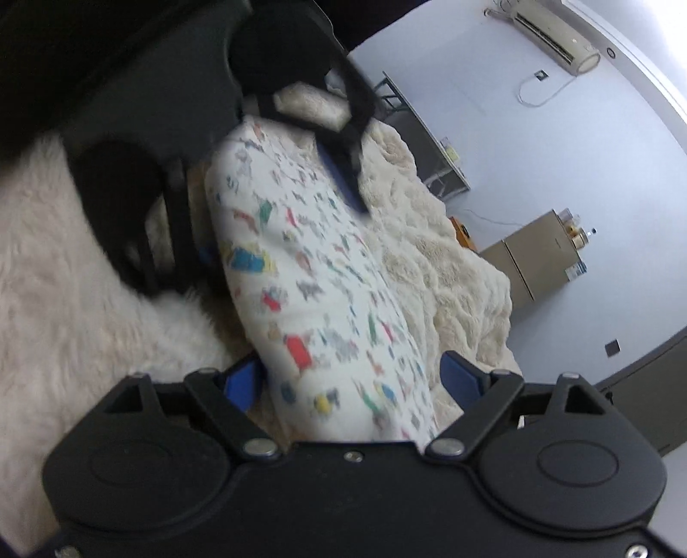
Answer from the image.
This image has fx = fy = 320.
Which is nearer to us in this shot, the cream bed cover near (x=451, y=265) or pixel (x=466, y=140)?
the cream bed cover near (x=451, y=265)
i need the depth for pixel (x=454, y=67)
approximately 2.2 metres
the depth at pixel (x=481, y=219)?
approximately 2.1 metres
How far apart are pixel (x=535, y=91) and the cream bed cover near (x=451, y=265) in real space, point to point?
approximately 2.2 metres
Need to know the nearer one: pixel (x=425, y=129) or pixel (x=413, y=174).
pixel (x=413, y=174)
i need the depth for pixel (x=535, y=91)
approximately 1.8 metres
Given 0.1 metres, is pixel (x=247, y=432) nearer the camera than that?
yep
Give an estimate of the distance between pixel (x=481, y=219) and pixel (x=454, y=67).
approximately 1.4 metres
